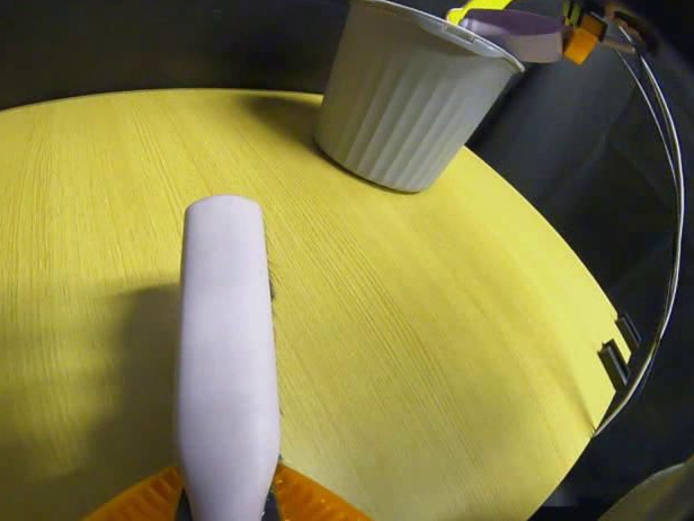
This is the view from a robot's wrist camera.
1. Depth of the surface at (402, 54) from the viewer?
About 279 millimeters from the camera.
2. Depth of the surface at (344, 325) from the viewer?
About 253 millimeters from the camera.
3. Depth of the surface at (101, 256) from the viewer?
About 203 millimeters from the camera.
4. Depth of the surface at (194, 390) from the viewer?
About 94 millimeters from the camera.
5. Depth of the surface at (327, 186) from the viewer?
About 366 millimeters from the camera.
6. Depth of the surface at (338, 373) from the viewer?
About 225 millimeters from the camera.
